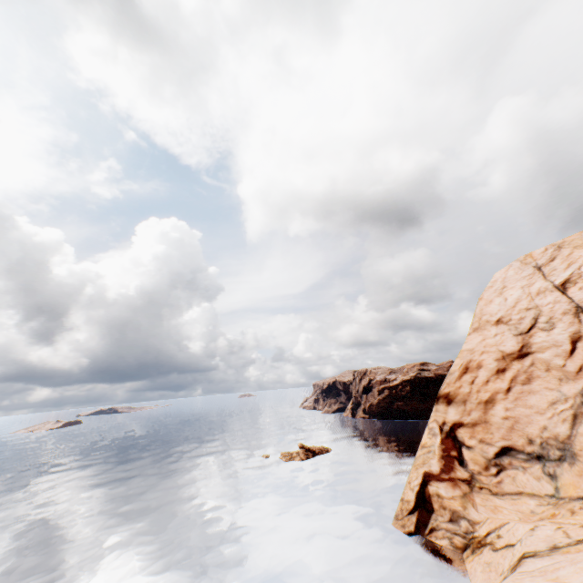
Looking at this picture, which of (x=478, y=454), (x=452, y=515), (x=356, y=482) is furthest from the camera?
(x=356, y=482)

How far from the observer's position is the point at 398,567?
22.3m

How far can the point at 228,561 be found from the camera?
81.9 feet

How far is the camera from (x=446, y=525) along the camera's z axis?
25.5 m

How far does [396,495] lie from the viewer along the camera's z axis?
35.0 meters

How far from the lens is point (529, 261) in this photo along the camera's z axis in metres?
37.5

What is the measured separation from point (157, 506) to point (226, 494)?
8875mm

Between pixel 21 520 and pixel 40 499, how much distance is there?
8.59m

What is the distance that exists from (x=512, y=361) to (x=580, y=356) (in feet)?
20.0

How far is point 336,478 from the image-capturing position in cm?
4231

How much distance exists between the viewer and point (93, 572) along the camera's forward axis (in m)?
25.1

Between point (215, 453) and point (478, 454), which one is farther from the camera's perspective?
point (215, 453)

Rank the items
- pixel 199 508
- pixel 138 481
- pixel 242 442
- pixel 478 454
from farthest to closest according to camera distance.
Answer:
1. pixel 242 442
2. pixel 138 481
3. pixel 199 508
4. pixel 478 454

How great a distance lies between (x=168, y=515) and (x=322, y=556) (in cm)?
2103

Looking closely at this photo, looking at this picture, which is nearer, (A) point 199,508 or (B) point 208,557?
(B) point 208,557

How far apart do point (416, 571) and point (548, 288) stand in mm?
31058

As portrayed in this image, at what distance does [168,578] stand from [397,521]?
67.6 feet

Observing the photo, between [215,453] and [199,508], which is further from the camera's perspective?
[215,453]

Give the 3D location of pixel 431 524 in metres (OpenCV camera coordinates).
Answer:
(12.64, 21.05, 26.36)

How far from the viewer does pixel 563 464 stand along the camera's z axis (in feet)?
82.5

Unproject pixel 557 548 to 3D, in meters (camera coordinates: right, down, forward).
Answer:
(15.13, 14.66, 16.61)

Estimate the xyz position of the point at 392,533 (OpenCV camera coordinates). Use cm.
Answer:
(930, 2234, 2692)

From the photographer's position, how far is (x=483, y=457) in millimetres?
31031
